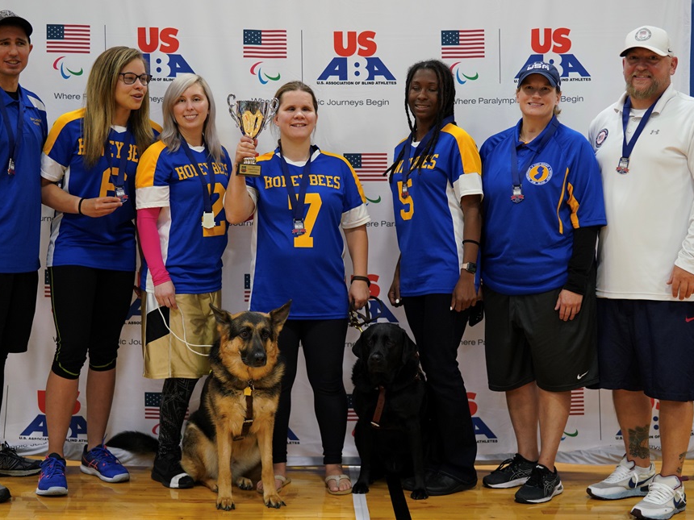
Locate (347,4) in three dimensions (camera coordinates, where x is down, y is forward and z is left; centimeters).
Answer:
(-144, 396, 0)

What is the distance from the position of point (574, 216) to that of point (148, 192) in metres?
2.02

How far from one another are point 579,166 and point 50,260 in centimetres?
256

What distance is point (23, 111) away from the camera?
3.38m

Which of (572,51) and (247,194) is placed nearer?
(247,194)

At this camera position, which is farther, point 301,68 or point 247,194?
point 301,68

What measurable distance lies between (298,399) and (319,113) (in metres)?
1.65

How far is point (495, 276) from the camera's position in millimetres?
3392

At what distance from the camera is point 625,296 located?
319 cm

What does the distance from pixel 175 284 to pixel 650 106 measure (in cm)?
239

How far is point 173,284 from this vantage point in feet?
11.3

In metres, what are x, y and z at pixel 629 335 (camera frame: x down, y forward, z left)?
(0.35, 3.25, -1.28)

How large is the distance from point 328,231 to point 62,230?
1.32 metres

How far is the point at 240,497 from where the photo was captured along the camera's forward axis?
3.34 m

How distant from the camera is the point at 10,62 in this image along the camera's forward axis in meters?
3.28

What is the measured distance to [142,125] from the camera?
3.56m

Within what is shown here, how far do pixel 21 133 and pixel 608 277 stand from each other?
2826 millimetres

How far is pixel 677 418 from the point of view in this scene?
10.5ft

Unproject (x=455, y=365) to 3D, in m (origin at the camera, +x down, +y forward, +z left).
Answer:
(0.52, 3.46, -0.53)

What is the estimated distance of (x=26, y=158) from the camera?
3.32 metres

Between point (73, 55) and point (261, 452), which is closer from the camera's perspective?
point (261, 452)
